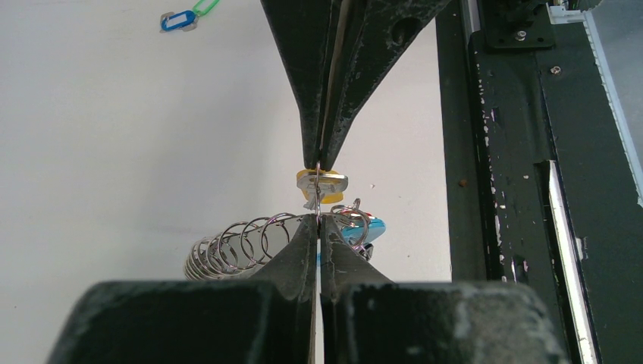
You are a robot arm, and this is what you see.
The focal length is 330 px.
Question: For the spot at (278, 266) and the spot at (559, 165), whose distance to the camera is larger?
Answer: The spot at (559, 165)

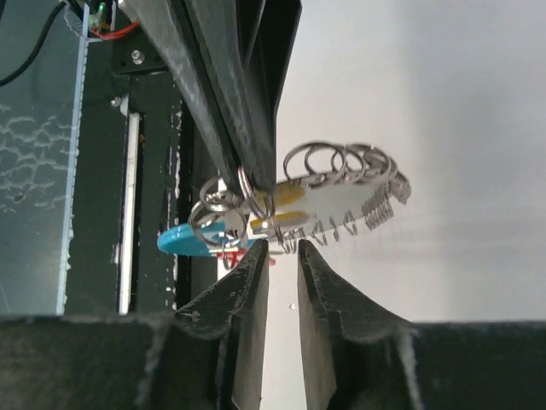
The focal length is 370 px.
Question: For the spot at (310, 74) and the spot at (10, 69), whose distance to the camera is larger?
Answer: The spot at (10, 69)

